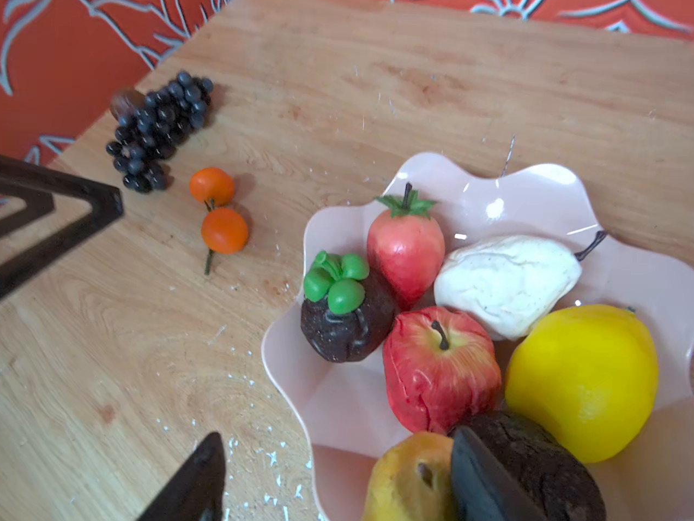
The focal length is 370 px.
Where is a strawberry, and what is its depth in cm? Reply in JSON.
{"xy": [406, 251], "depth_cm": 24.1}
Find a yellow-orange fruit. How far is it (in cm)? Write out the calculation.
Position in the image: (406, 506)
Edges: (364, 504), (453, 504)
Size in the image = 453 − 364 = 89 px
Actual size ≈ 2.1 cm
Depth = focal length × actual size / size in the image = 370 × 2.1 / 89 = 8.7 cm
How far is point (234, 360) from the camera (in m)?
0.31
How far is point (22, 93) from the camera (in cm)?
50.5
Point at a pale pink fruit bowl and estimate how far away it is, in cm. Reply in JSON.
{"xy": [535, 177], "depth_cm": 26.5}
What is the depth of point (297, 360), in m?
0.24
